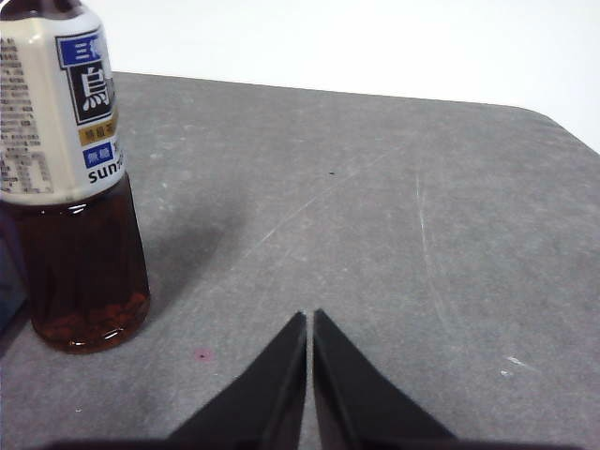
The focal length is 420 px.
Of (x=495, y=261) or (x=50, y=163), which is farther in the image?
(x=495, y=261)

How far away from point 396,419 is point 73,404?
7.90 inches

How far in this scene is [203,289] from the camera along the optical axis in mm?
287

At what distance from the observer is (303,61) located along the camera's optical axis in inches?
25.19

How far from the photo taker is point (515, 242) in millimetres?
372

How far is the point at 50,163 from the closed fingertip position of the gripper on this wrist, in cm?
13.0

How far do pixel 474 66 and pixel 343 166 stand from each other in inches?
12.85

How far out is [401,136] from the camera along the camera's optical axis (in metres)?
0.555

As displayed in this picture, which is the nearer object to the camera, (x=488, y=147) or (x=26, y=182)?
(x=26, y=182)

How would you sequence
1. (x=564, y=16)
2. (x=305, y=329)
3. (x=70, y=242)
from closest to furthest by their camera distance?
(x=305, y=329), (x=70, y=242), (x=564, y=16)

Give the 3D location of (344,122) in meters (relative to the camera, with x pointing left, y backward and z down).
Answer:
(-0.051, -0.579, -0.139)

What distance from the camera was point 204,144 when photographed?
475 mm

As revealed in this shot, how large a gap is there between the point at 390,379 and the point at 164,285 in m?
0.158

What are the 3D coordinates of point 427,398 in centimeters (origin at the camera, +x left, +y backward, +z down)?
(-6.6, -23.3, 9.6)

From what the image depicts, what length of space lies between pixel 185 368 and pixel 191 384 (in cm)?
1.1

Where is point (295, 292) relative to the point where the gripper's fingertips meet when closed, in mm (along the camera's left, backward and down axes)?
(9, -170, 18)

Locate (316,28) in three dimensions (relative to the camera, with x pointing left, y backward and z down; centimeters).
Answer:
(-1.3, -61.4, -28.3)

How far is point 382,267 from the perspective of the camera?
0.324 metres

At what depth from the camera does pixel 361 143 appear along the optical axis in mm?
523

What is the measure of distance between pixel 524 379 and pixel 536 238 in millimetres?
169

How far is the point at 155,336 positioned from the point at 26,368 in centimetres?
6.5

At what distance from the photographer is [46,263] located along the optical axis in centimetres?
20.0

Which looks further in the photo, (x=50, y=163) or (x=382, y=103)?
(x=382, y=103)

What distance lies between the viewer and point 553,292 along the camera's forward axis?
1.047ft

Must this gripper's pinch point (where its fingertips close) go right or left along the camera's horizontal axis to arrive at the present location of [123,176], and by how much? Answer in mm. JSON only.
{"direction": "left", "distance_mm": 90}

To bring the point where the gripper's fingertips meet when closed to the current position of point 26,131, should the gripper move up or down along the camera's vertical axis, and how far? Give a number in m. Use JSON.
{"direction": "up", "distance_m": 0.065}

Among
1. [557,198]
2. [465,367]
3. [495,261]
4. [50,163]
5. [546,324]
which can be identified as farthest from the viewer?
[557,198]
